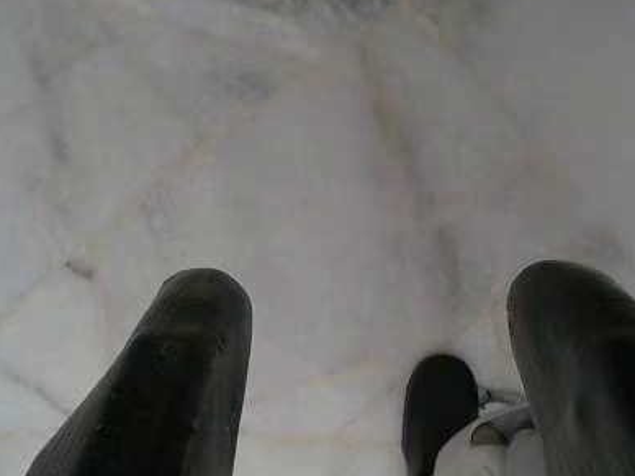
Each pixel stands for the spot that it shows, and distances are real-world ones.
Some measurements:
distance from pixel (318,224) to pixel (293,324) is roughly 9.7 cm
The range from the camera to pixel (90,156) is 65.5 cm.
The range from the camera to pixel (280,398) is 61.9 cm.
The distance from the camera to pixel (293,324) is 62.4 cm.
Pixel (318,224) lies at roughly 63.1 cm from the camera.
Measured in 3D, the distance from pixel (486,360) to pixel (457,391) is 5.0 cm.
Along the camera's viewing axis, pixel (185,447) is 6.1 cm out.
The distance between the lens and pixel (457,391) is 57.9 cm.
